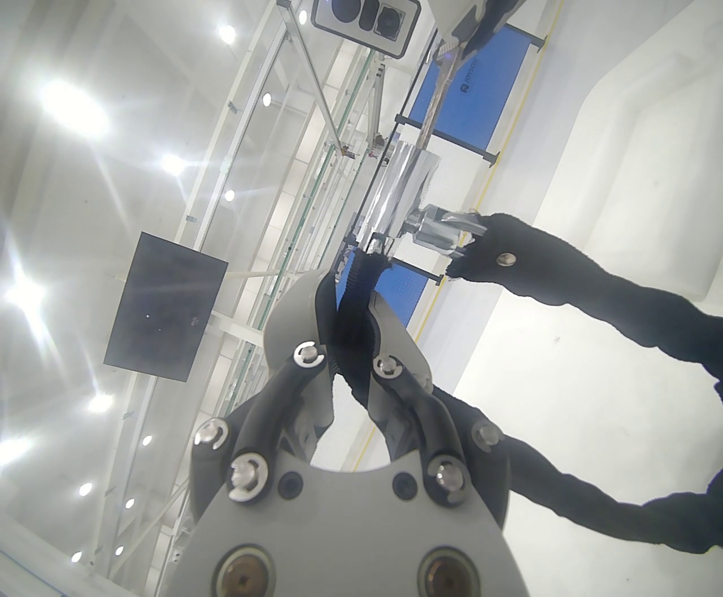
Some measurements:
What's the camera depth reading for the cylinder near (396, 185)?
0.10 m

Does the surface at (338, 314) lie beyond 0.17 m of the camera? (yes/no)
no

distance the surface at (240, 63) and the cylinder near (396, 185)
5.21 m

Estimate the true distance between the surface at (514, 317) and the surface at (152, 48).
4.73 m

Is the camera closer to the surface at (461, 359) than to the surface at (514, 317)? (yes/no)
no

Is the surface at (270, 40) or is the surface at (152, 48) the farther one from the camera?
the surface at (270, 40)

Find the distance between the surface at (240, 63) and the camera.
3.72 m

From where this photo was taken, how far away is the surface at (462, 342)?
2.07 m

